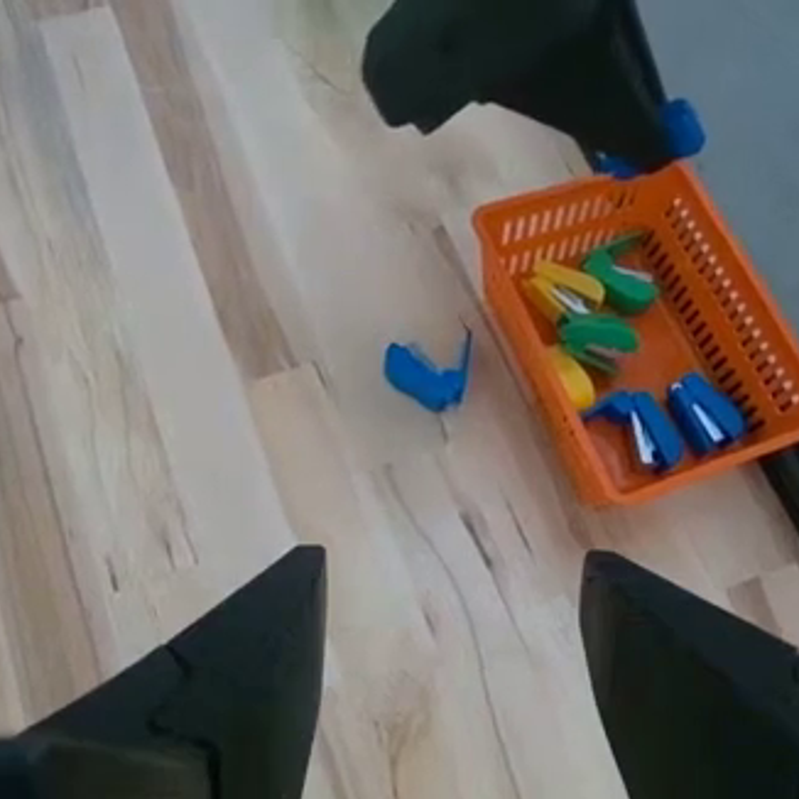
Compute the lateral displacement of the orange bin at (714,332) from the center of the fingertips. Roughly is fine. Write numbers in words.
fifteen centimetres right
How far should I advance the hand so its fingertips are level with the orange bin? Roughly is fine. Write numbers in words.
twenty-nine centimetres
